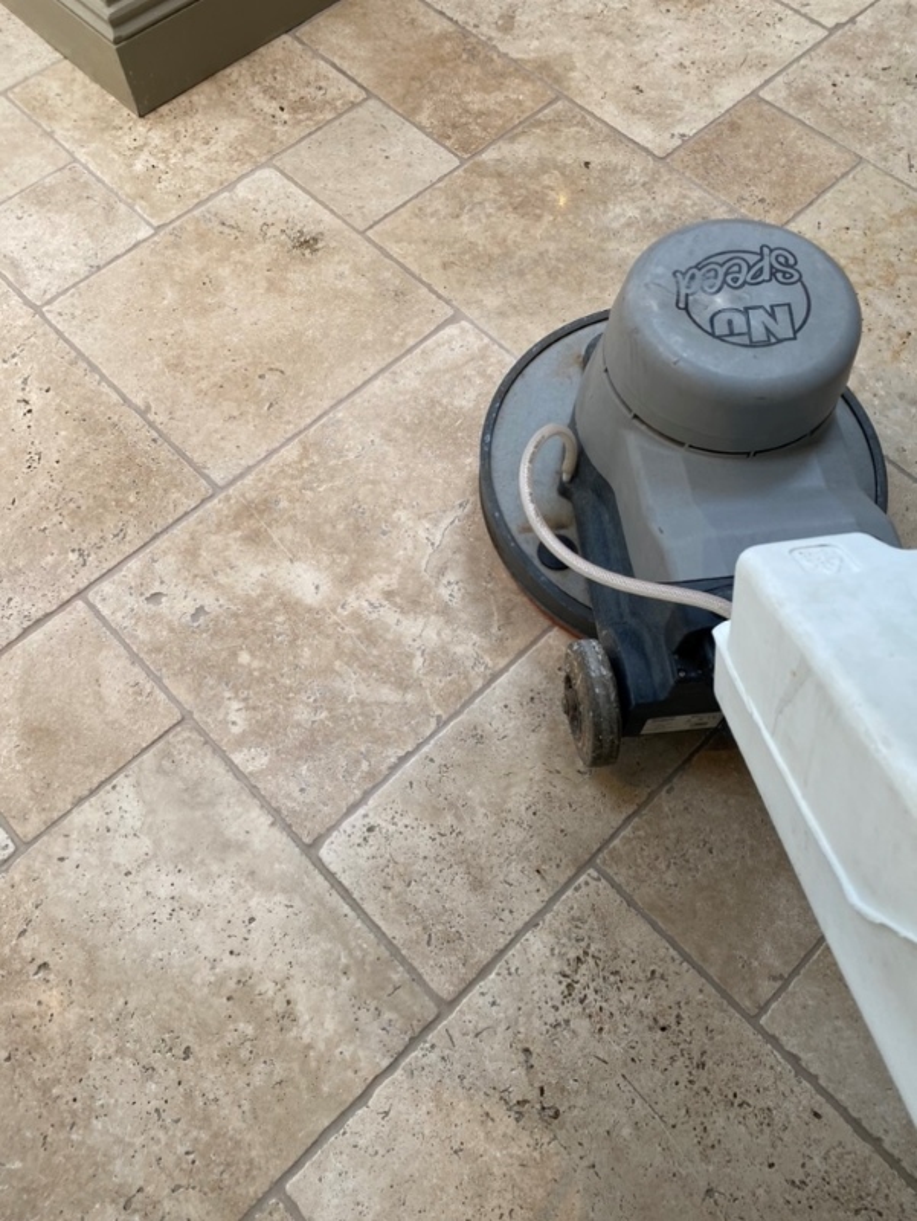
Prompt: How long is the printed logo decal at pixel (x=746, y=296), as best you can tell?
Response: close to 0.12m

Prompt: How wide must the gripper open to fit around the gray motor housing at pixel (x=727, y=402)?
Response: Maybe 0.25m.

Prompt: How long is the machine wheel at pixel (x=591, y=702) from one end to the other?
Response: I'd guess 0.12m.

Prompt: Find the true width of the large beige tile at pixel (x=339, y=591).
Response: About 0.36m.

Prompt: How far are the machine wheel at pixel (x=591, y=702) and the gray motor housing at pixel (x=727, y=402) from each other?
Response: The distance is about 0.30m.

